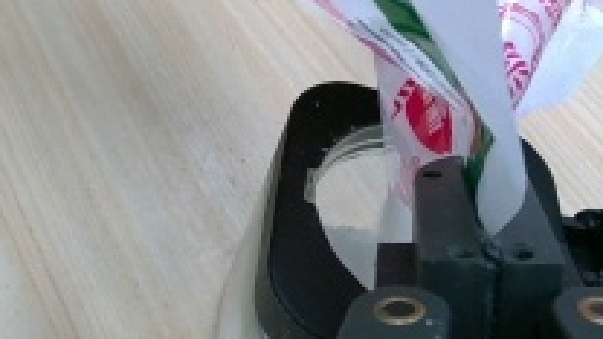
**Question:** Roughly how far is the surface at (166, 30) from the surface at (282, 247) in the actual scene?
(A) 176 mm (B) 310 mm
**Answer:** A

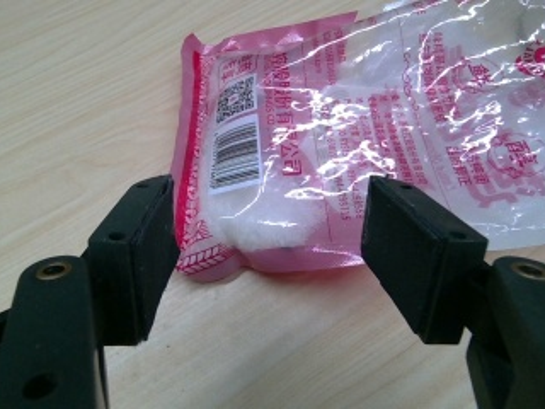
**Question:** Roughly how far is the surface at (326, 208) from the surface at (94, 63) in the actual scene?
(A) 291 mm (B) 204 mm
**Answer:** B

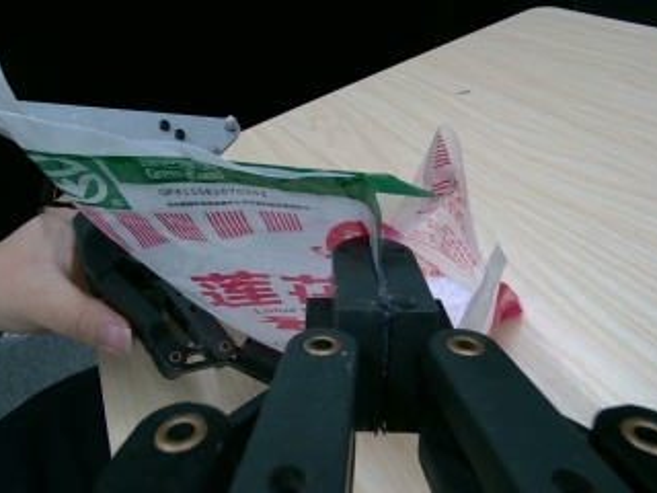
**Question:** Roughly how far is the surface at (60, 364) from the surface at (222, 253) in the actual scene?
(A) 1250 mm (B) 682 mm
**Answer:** A

